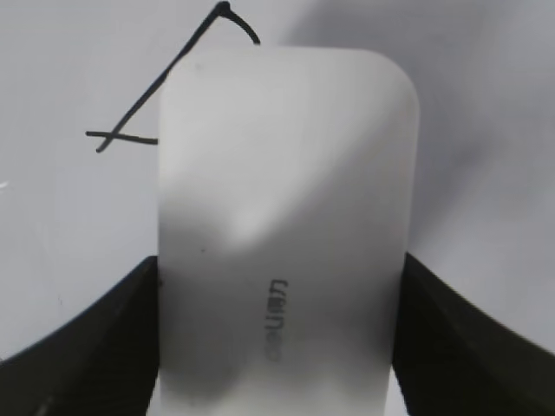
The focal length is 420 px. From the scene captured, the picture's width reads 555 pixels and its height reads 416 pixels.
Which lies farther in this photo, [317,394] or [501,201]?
[501,201]

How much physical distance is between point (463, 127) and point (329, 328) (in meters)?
0.138

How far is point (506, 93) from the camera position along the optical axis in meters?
0.200

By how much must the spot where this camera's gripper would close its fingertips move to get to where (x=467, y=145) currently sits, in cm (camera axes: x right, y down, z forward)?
(9.1, -4.8, 8.3)

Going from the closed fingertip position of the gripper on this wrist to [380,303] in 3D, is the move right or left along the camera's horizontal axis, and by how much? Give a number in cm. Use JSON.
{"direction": "right", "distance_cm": 2.6}

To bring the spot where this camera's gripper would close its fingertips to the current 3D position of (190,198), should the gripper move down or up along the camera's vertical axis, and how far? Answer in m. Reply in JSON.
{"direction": "up", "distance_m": 0.024}

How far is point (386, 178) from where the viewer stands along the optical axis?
10.5 centimetres

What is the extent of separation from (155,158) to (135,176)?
0.049 feet

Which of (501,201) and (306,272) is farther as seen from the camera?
(501,201)

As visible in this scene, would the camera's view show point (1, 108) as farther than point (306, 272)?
Yes

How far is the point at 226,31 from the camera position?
21.5 cm

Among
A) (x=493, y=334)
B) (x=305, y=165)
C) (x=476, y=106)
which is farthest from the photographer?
(x=476, y=106)

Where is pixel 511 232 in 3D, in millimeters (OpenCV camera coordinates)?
(110, 19, 204)

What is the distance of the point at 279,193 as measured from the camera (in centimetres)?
10.4

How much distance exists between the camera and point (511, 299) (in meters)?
0.206

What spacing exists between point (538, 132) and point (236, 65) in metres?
0.164

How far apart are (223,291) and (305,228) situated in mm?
26

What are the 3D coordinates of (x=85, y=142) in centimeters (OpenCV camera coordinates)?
(-10.3, -2.6, 22.8)

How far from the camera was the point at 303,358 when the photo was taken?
108 millimetres

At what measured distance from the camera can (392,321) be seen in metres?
0.107

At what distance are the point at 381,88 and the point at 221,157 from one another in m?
0.042

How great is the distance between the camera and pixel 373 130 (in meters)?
0.103

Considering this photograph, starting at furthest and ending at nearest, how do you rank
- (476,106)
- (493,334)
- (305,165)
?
1. (476,106)
2. (305,165)
3. (493,334)

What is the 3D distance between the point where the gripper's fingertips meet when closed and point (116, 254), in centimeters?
14.1

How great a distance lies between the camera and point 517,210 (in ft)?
0.668

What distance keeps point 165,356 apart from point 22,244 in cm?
17.3

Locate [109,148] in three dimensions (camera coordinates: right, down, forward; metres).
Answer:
(-0.090, -0.023, 0.227)
